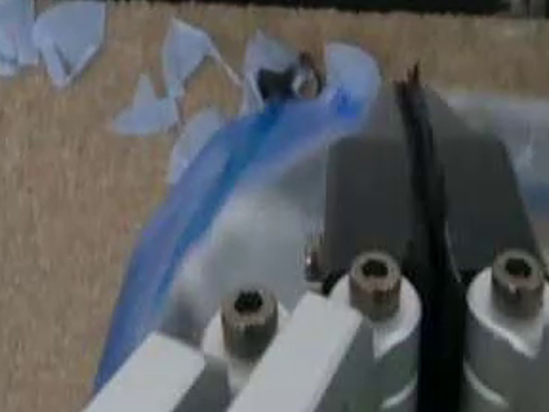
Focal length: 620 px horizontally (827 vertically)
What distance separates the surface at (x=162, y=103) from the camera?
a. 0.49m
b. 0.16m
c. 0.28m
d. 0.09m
a. 0.49m
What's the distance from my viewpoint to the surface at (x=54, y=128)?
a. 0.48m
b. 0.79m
a. 0.48m
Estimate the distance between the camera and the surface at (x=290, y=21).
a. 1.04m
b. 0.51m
b. 0.51m
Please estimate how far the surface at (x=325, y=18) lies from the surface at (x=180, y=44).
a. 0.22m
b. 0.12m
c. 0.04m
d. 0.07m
b. 0.12m
